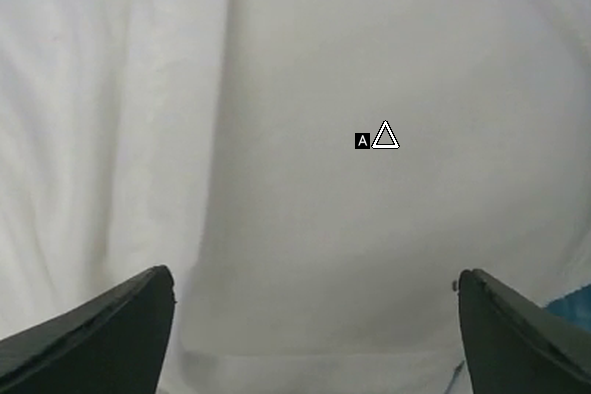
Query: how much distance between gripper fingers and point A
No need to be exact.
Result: Looks like 79 millimetres.
